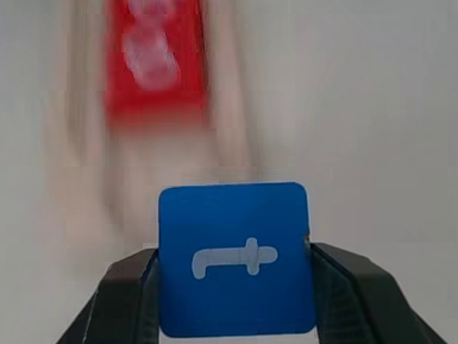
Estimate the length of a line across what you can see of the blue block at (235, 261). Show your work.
Real span ≈ 3.2 cm
Edge pixels: (233, 184), (237, 334)
Span in pixels = √((237 - 233)² + (334 - 184)²) = 150 px
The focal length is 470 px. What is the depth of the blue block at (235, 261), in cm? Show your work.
Distance from the camera = focal length · real span / span in pixels = 470 · 3.2 / 150 = 10.0 cm
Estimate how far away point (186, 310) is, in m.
0.10
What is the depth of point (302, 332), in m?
0.09
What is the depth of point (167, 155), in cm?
15.9
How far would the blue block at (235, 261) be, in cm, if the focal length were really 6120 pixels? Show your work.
Distance from the camera = focal length · real span / span in pixels = 6120 · 3.2 / 150 = 130.6 cm
